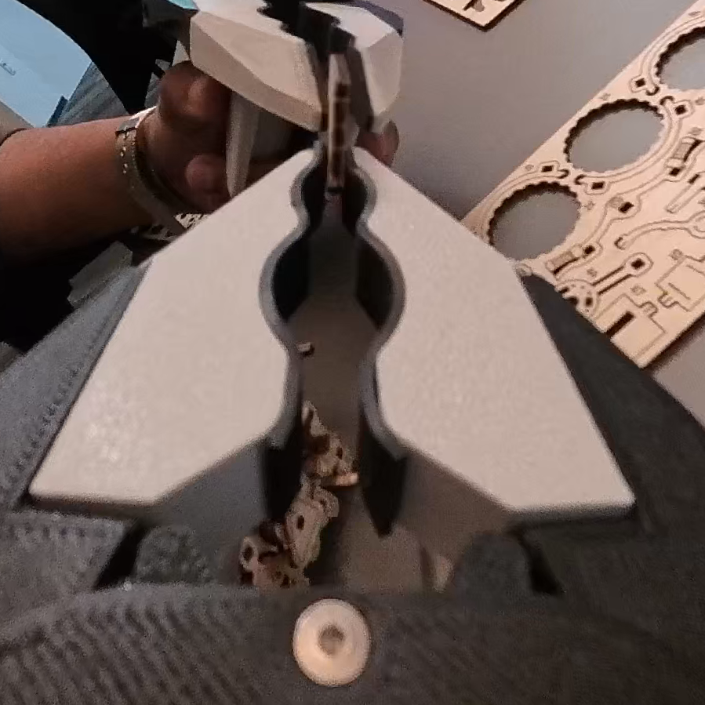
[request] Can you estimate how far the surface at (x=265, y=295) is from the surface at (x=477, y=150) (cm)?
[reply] about 19 centimeters
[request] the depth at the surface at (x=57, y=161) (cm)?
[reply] about 33 centimeters
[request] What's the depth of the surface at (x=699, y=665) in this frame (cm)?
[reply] about 6 centimeters
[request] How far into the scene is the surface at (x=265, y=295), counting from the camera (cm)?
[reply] about 9 centimeters
